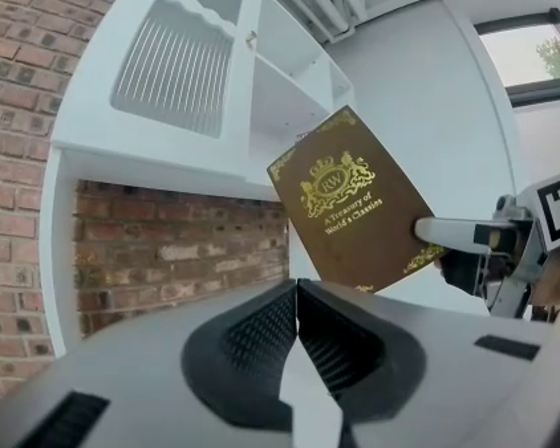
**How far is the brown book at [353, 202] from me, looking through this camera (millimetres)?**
~226mm.

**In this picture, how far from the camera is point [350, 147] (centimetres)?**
~23.1cm.

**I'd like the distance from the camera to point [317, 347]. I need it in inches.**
~3.9in.

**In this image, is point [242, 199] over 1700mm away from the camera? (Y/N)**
N.

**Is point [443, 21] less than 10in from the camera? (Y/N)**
N.

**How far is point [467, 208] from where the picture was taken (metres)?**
~0.778m.

